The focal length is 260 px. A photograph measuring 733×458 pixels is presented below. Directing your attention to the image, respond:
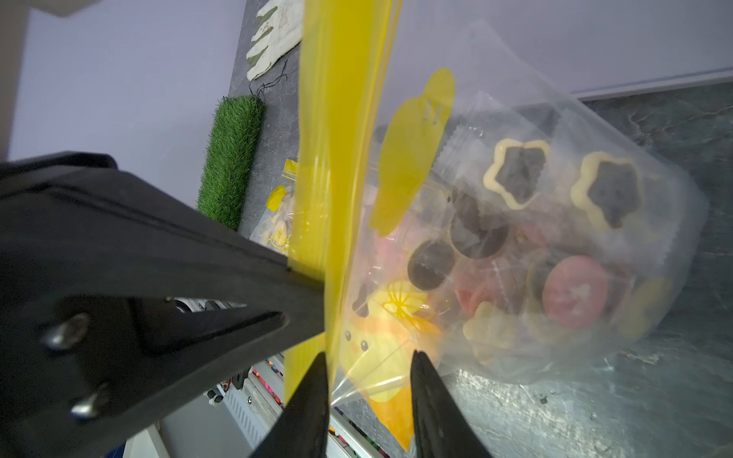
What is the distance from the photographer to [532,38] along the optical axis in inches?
7.72

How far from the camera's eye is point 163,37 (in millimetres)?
563

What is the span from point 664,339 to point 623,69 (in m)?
0.151

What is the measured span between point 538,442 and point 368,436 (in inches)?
5.94

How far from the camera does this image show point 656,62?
152 millimetres

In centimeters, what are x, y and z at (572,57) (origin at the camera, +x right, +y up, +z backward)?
(14.3, 10.7, -17.8)

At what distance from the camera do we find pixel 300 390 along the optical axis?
0.241ft

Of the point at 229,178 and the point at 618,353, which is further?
the point at 229,178

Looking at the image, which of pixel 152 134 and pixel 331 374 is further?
pixel 152 134

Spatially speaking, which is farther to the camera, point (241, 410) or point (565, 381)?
point (241, 410)

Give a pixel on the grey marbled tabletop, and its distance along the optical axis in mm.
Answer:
(595, 416), 152 mm

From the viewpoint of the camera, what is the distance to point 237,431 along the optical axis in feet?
1.317

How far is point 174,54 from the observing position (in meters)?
0.578

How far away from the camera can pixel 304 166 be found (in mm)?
78

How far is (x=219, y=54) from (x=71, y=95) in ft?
0.970

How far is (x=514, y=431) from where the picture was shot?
0.176 metres

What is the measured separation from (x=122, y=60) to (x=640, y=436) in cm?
86.3

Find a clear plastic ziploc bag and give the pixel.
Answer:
(515, 110)

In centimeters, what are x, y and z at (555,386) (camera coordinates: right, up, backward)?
(12.1, -9.9, -16.5)
